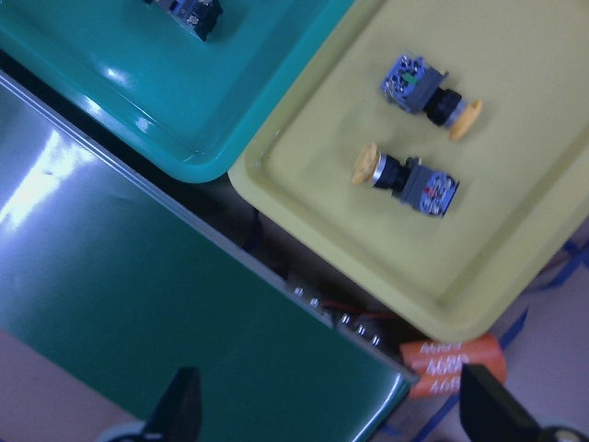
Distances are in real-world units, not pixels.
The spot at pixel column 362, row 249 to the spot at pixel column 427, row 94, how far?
13.8 cm.

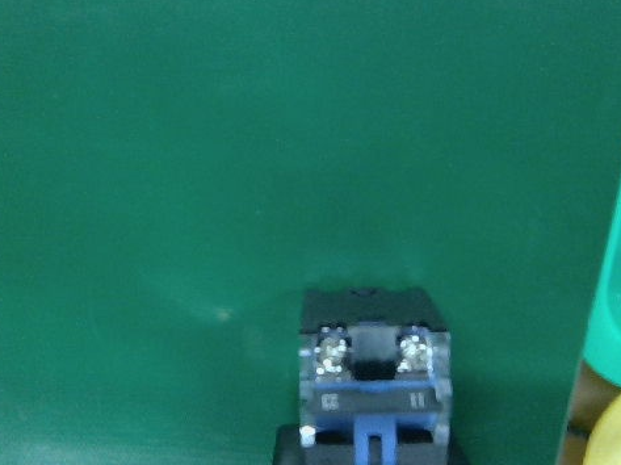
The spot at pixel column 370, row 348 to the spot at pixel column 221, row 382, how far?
4.6 cm.

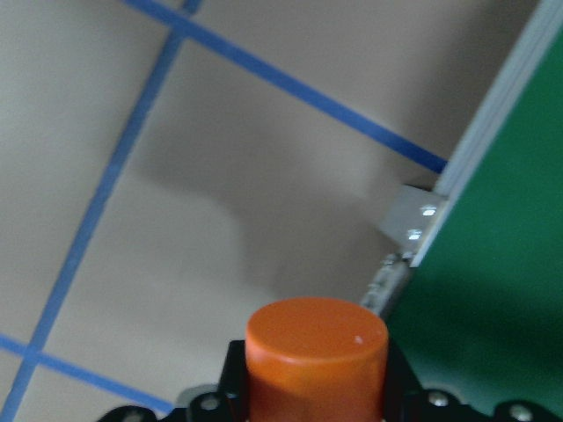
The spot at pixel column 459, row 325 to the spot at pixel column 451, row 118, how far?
13.4 cm.

